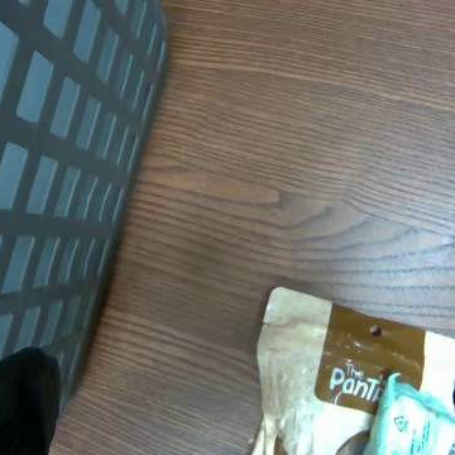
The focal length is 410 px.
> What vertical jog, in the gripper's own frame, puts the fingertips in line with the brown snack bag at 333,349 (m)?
0.122m down
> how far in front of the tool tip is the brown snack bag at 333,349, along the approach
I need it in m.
0.141m
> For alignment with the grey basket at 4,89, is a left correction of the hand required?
yes
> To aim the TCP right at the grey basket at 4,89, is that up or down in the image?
up
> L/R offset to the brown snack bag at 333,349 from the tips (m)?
0.056m right
